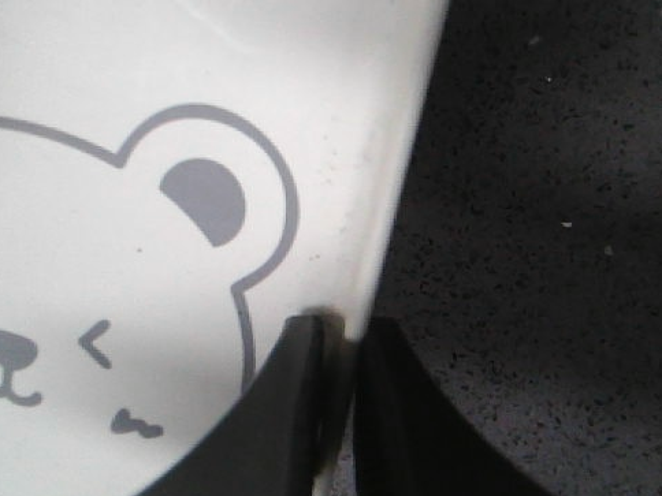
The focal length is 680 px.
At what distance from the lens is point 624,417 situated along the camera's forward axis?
196 millimetres

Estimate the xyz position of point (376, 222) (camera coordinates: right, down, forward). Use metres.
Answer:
(0.009, -0.005, 0.127)

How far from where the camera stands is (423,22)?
12.5 centimetres

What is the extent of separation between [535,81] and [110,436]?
0.469 ft

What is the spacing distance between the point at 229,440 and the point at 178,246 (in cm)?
4.7

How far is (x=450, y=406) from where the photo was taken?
0.291ft

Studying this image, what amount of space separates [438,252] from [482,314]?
22mm

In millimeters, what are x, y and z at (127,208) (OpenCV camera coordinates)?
(-35, -7, 118)

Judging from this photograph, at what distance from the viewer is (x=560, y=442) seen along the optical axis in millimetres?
199

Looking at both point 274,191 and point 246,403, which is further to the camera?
point 274,191

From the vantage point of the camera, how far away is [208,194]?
0.388ft

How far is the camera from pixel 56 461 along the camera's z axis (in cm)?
13.1

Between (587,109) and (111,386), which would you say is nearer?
(111,386)

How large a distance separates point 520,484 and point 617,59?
15.1 centimetres

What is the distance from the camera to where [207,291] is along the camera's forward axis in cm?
11.9

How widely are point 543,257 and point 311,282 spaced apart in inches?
4.01

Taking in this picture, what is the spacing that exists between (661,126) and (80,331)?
0.520 ft

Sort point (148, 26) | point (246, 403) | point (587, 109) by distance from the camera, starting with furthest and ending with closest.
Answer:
1. point (587, 109)
2. point (148, 26)
3. point (246, 403)

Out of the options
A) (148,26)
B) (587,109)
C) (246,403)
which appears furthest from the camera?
(587,109)

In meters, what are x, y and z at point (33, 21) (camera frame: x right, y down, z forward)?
(-0.051, -0.039, 0.114)

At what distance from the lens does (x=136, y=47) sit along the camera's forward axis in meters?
0.113

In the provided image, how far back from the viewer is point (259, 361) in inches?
4.69

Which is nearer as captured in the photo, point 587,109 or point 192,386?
point 192,386
